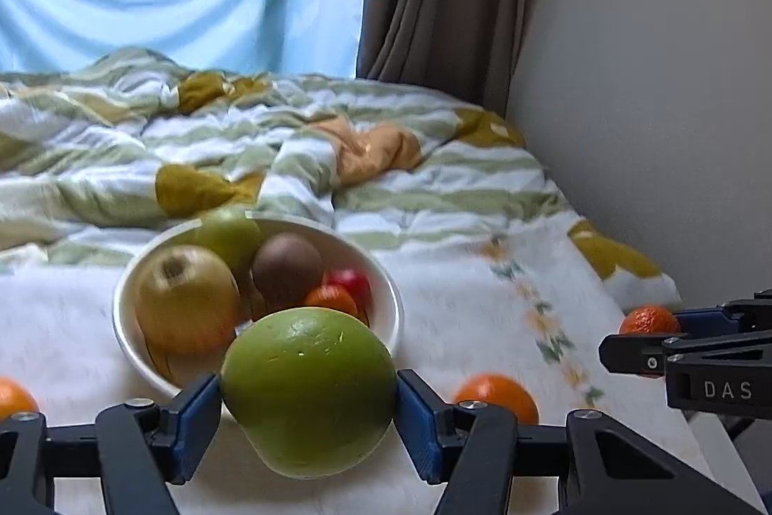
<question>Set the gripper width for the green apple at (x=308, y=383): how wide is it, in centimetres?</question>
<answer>It's about 4.3 centimetres across.</answer>
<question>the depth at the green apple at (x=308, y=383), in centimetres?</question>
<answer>Its depth is about 12.4 centimetres.</answer>
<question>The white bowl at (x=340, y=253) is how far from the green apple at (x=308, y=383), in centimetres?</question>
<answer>Looks like 29.3 centimetres.</answer>
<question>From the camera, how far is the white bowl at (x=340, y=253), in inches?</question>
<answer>About 16.3 inches from the camera.</answer>
